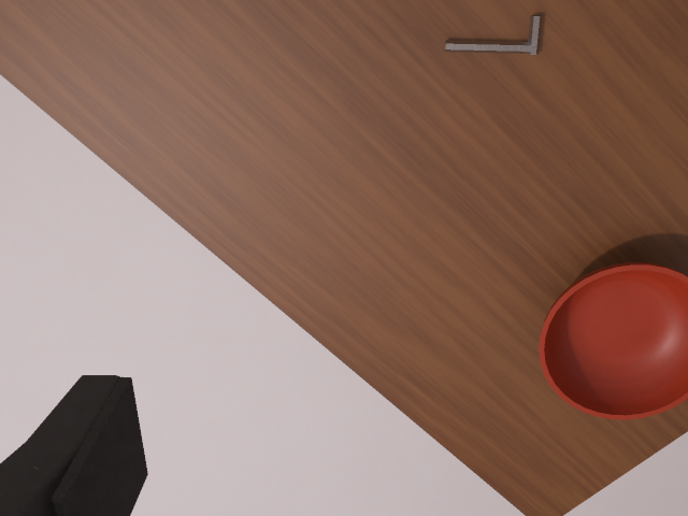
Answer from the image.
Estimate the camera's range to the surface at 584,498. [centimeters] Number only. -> 47.8
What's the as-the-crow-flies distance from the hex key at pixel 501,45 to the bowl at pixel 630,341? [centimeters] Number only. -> 18.4
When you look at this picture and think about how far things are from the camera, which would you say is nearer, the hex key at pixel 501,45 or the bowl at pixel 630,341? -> hex key
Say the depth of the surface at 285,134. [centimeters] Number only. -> 39.9
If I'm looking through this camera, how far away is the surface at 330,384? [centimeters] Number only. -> 46.2
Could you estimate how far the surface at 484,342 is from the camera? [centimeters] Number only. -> 43.8
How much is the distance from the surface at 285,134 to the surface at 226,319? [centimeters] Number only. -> 12.0
